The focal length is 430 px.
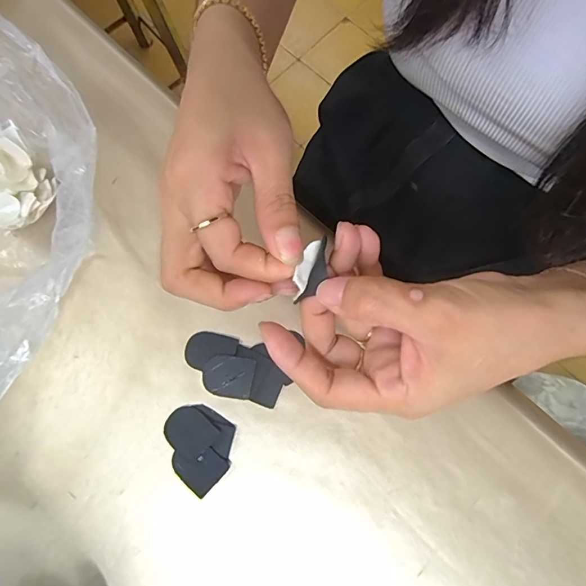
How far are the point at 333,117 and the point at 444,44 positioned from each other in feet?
0.798

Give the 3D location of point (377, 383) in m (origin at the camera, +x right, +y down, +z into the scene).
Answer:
(0.038, 0.041, 0.192)

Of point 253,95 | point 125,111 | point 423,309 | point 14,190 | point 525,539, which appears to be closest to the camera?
point 423,309

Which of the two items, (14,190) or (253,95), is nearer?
(253,95)

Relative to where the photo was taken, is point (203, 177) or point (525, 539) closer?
point (203, 177)

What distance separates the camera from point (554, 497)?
0.274m

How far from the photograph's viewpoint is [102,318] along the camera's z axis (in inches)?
11.93

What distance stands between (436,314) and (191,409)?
0.599ft

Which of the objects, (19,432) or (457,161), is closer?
(19,432)

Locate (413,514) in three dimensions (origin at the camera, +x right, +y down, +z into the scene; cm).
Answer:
(7.6, 14.1, 27.2)

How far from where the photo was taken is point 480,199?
358 millimetres

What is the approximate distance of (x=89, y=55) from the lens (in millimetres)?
367

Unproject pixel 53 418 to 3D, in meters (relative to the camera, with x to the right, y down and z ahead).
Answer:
(-0.160, 0.084, 0.286)

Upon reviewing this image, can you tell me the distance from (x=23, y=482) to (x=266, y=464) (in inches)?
6.20

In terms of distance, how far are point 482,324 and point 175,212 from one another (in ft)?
0.477

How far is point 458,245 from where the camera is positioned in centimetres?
37.9

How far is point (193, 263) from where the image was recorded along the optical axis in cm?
20.2

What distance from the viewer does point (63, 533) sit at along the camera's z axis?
26.9cm

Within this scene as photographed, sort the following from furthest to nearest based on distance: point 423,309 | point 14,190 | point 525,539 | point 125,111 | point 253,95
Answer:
1. point 125,111
2. point 14,190
3. point 525,539
4. point 253,95
5. point 423,309

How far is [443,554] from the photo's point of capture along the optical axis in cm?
26.5

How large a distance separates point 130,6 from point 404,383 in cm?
131.0

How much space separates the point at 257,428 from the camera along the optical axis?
11.24 inches

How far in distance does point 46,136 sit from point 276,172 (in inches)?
8.75
